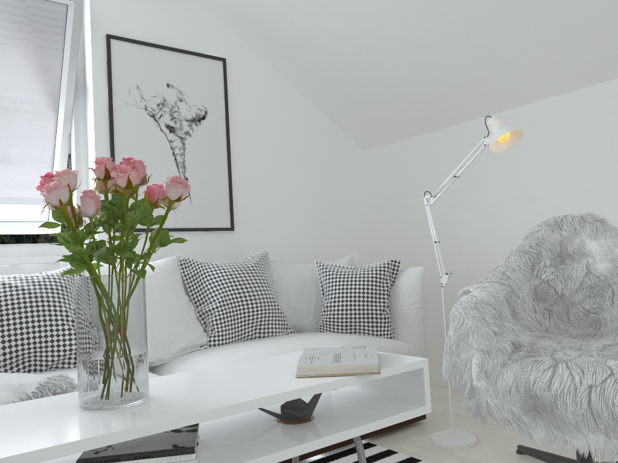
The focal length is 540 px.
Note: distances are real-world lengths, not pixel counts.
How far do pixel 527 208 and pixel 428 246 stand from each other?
738 mm

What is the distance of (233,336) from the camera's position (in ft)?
8.27

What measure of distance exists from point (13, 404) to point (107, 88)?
1978mm

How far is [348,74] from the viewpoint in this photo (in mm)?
3299

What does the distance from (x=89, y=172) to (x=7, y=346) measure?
1164 millimetres

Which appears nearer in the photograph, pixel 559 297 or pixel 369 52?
pixel 559 297

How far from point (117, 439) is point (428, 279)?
2.72 metres

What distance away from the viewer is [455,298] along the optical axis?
132 inches

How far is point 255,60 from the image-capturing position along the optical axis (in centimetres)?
346

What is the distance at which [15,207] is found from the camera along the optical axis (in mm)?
2989

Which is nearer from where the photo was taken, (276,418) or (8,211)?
(276,418)

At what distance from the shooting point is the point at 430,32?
2.77 m

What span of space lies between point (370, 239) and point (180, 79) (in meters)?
1.74

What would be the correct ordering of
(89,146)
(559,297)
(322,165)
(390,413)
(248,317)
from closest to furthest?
(390,413)
(559,297)
(248,317)
(89,146)
(322,165)

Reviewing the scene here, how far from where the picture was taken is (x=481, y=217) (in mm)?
3192

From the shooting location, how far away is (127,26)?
2964mm

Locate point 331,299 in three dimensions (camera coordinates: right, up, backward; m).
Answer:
(0.11, -0.35, -2.75)

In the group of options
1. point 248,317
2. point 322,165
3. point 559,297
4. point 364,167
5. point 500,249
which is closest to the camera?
point 559,297

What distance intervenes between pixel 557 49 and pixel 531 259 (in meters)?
1.09

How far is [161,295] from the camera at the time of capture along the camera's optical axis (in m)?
2.42

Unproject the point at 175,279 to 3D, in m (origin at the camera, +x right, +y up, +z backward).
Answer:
(-0.63, -0.23, -2.54)

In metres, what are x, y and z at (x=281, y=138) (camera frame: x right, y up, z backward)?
(-0.18, 0.61, -3.54)
